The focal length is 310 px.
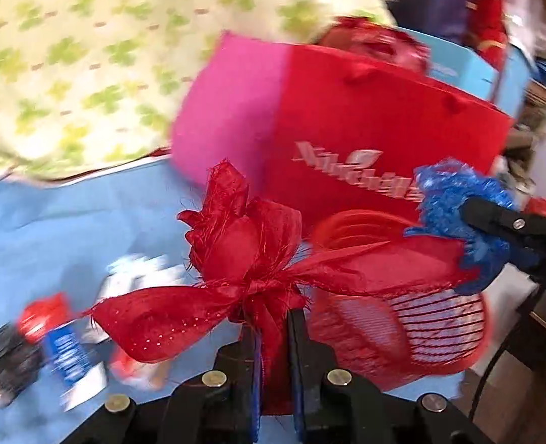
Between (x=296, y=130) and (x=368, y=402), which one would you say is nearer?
(x=368, y=402)

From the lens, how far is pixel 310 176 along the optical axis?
0.461 metres

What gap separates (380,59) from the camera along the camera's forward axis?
1.545ft

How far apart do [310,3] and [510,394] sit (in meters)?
1.309

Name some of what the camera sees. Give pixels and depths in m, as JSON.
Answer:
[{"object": "worktop", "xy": [18, 246], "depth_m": 0.448}, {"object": "bag", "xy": [371, 135], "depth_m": 0.379}]

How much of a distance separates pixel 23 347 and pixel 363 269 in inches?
15.23

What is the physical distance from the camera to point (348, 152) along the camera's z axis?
40.7 centimetres

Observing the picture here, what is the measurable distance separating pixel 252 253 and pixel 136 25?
3.296 ft

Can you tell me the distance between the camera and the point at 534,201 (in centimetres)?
143.4

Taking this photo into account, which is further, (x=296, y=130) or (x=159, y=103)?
(x=159, y=103)

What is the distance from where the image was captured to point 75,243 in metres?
0.475

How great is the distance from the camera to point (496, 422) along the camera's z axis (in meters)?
0.624

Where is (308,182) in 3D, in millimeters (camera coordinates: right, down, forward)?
(54, -60, 468)

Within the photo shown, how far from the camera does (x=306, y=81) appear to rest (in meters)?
0.385

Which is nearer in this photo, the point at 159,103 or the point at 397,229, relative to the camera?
the point at 397,229

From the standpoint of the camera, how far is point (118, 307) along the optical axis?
9.5 centimetres

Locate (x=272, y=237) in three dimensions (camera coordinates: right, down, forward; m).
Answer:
(0.000, 0.007, 0.130)

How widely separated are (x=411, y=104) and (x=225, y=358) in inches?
14.19
